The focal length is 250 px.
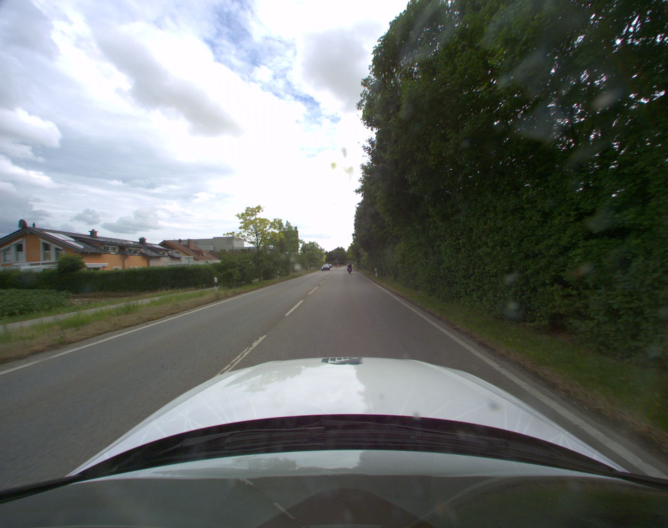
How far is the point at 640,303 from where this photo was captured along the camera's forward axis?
331cm

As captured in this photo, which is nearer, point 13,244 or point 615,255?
point 615,255

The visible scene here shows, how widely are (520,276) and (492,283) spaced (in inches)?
45.9

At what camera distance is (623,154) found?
3283 millimetres

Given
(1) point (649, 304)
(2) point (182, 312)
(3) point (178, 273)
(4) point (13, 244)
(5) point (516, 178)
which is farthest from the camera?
(4) point (13, 244)

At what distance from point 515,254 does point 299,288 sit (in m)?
12.2

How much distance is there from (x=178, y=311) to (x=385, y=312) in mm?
7191

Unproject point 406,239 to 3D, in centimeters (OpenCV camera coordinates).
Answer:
(352, -117, 1295)

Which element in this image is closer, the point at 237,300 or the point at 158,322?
the point at 158,322

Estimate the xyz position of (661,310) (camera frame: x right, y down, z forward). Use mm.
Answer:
(4029, 590, 3115)

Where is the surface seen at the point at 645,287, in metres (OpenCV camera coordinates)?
(3.88, 0.32, 3.17)

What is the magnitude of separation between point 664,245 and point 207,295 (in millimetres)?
14566

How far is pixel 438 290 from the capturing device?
969 cm

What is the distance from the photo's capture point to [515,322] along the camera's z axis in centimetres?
575

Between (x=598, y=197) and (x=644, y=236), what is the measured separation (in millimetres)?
872

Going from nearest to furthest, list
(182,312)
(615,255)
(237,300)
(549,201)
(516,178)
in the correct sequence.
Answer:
1. (615,255)
2. (549,201)
3. (516,178)
4. (182,312)
5. (237,300)

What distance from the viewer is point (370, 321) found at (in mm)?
6367

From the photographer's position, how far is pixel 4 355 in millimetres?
4429

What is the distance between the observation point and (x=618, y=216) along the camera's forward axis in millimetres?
3195

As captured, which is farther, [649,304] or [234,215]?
[234,215]

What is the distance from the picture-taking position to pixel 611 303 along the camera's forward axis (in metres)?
3.58

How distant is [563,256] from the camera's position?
14.6ft

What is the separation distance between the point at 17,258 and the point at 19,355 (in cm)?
3395
